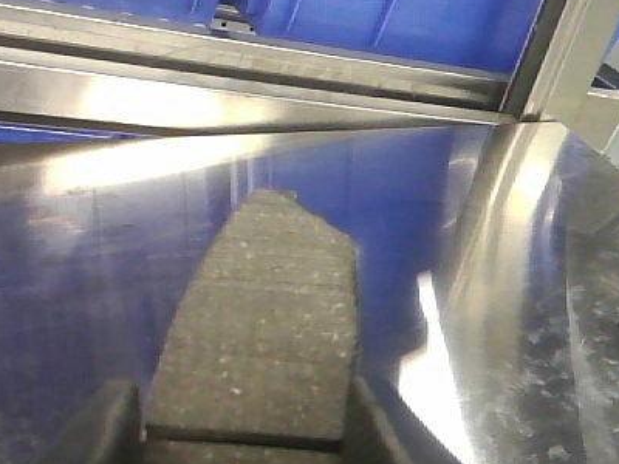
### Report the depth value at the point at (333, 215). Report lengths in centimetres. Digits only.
57.6

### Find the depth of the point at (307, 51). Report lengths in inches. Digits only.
27.5

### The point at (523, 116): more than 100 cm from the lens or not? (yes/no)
No

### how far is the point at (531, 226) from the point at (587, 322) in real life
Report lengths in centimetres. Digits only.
11.1

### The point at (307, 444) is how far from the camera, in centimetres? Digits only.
12.2

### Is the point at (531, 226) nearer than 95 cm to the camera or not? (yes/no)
Yes

